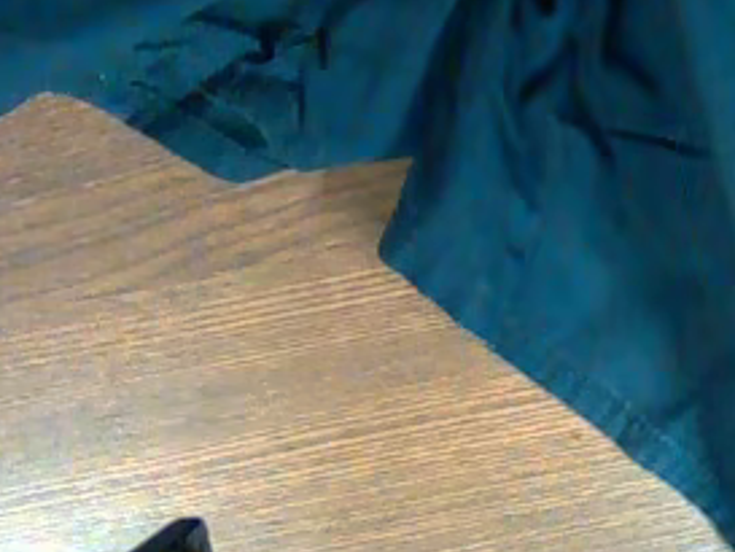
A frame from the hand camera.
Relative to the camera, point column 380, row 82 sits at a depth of 10.2 inches.
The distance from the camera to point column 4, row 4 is 10.3 inches.
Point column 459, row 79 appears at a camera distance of 9.8 inches.
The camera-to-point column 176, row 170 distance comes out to 11.2 inches.
